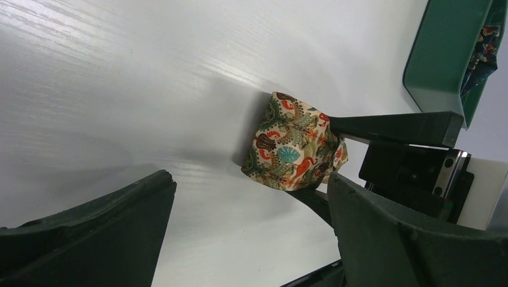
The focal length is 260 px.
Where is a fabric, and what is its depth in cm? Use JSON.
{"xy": [297, 152], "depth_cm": 19.4}
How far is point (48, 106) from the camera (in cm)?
11.9
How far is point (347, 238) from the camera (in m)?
0.114
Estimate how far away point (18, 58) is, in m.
0.108
